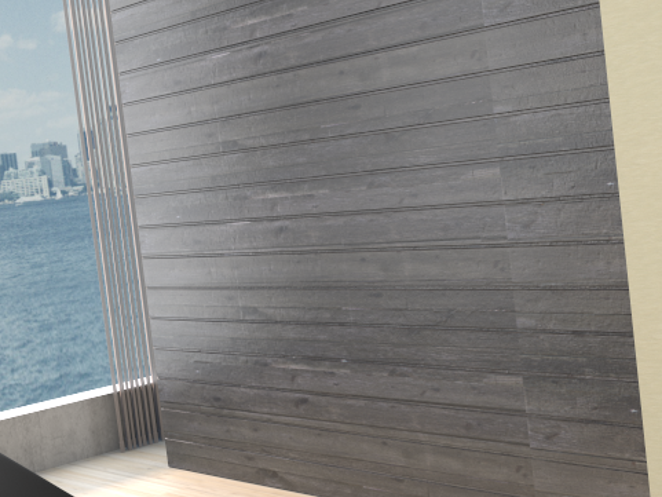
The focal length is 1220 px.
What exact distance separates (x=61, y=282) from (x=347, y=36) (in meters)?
30.6

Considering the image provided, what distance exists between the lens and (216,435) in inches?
190

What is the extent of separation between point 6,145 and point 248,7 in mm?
30127

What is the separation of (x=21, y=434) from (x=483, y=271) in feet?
8.28

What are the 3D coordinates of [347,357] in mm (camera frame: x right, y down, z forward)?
(57, 370, 4163)

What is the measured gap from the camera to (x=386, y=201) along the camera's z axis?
3915 mm

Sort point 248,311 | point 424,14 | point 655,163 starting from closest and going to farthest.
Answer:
point 655,163, point 424,14, point 248,311

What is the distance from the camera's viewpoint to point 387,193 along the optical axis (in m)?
3.91

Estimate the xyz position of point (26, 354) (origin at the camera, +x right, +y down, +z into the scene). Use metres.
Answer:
(-8.31, 2.90, 33.52)

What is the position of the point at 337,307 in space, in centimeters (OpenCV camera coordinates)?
(2, 20, 416)

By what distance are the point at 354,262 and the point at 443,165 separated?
537 millimetres

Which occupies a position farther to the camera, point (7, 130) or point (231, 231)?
point (7, 130)

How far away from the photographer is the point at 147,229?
196 inches

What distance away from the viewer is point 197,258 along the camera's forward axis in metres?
4.75

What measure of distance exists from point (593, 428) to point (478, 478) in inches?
19.9

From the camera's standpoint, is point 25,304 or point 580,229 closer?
point 580,229

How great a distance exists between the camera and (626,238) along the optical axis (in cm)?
218

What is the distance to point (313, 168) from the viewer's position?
4.16 m

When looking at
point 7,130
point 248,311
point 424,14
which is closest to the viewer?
point 424,14

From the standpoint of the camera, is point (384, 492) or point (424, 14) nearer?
point (424, 14)

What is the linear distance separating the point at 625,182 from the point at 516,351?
58.1 inches

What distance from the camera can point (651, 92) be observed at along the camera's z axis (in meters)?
2.10

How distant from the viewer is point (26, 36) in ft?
109
